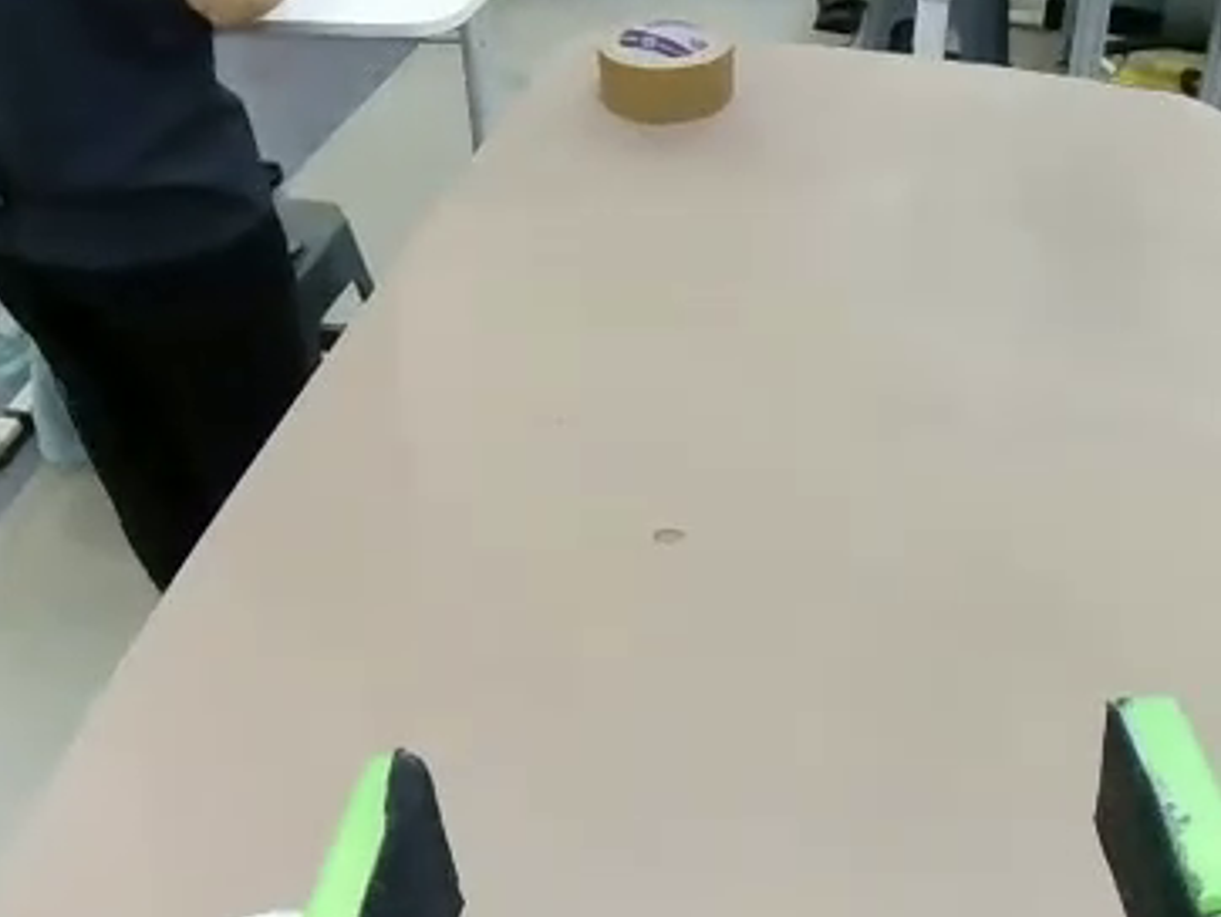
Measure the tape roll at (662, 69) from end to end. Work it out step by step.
Physical span ≈ 10.3 cm
Edge pixels: (602, 72), (733, 72)
Span in pixels = 733 − 602 = 131 px
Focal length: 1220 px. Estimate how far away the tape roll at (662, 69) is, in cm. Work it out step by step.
Depth = focal length × physical span ÷ span in pixels = 1220 × 10.3 ÷ 131 = 95.9 cm
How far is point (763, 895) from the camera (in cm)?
47.0
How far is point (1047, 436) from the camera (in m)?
0.669
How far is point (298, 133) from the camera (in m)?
2.834
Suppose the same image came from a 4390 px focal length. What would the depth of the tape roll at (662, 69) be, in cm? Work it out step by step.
Depth = focal length × physical span ÷ span in pixels = 4390 × 10.3 ÷ 131 = 345.2 cm
